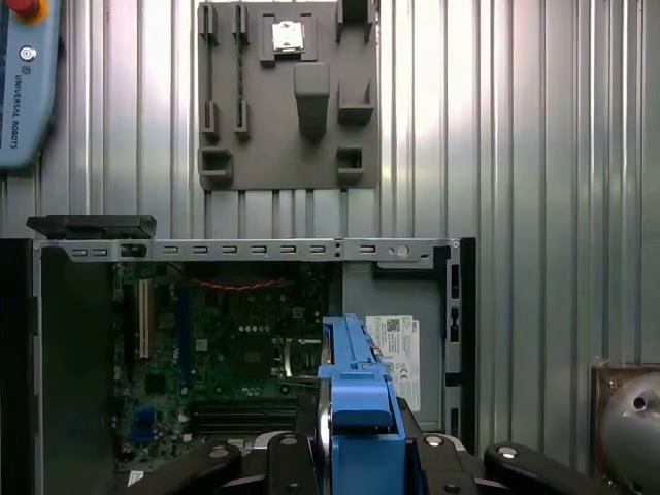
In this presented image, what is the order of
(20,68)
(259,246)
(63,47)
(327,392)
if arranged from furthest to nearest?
(63,47) → (20,68) → (259,246) → (327,392)

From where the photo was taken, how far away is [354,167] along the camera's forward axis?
0.460m

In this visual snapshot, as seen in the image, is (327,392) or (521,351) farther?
(521,351)

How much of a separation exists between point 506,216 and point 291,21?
1.109 feet

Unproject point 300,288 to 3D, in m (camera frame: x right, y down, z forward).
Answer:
(-0.033, 0.040, 0.460)

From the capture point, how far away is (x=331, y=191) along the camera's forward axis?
1.572 ft

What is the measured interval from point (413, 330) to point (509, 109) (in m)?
0.322

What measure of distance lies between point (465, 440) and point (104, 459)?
1.251 ft

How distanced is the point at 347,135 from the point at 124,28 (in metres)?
0.291

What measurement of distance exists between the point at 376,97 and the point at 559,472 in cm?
44.3

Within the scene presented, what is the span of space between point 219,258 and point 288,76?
0.881 ft

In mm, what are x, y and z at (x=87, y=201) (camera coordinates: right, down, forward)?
(-285, -60, 474)

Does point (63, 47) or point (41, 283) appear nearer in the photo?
point (41, 283)

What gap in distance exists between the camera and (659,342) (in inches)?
19.35

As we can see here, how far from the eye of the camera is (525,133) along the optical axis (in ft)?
1.597

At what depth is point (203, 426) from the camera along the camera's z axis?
17.93 inches

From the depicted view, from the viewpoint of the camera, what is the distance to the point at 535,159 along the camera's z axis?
0.487 meters

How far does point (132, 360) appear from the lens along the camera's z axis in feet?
1.495

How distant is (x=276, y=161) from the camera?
1.550 ft

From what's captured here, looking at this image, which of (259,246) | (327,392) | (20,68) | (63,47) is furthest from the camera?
(63,47)

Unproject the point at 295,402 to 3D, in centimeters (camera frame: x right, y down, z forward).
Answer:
(-3.9, 16.9, 45.9)

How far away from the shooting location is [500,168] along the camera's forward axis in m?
0.486

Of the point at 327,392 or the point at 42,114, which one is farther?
the point at 42,114
